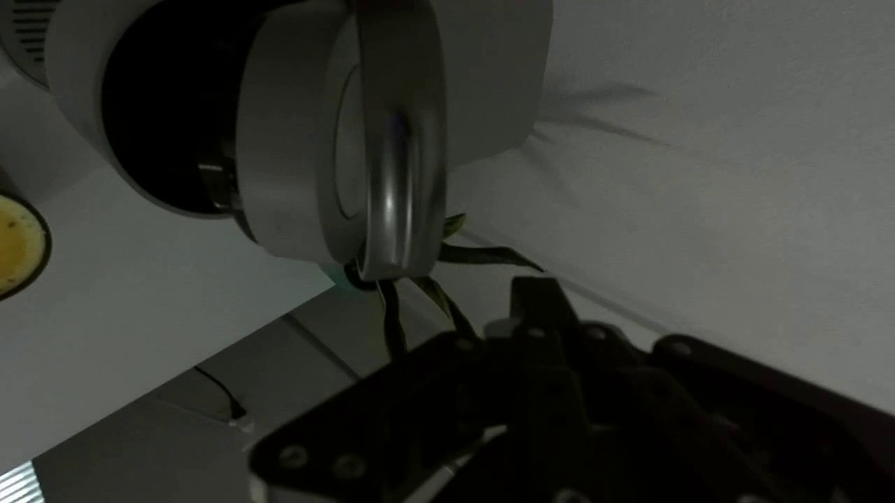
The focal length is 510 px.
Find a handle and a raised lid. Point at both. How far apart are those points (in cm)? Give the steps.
Handle: pixel (405, 154), depth ≈ 17.9 cm
Raised lid: pixel (294, 140), depth ≈ 17.8 cm
Gap across the image ≈ 3.9 cm
Depth gap = 17.9 − 17.8 = 0.1 cm
Distance = √(gap across the image² + depth gap²) = √(3.9² + 0.1²) = 3.9 cm
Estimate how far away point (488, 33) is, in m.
0.309
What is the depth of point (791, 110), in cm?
52.2
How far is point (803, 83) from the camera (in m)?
0.505
